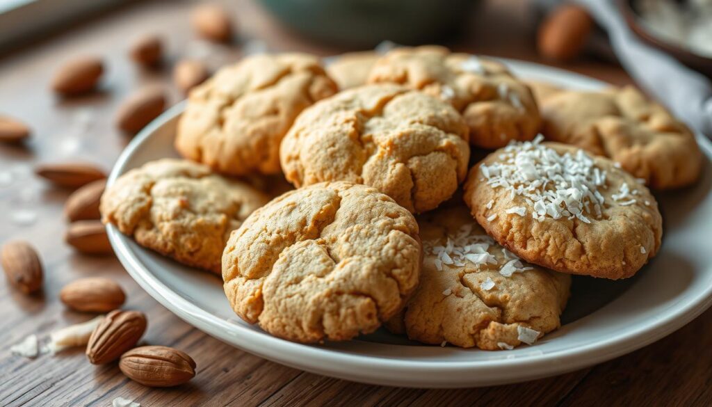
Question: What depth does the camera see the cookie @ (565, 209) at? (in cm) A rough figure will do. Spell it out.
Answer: thirty centimetres

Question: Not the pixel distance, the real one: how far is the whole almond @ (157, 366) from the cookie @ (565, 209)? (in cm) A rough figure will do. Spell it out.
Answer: thirteen centimetres

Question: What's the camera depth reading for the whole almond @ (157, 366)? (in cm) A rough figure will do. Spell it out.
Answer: thirty centimetres

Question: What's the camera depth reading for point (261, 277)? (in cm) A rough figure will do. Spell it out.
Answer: twenty-nine centimetres

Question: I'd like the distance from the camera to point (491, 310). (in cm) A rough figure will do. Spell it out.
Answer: twenty-nine centimetres

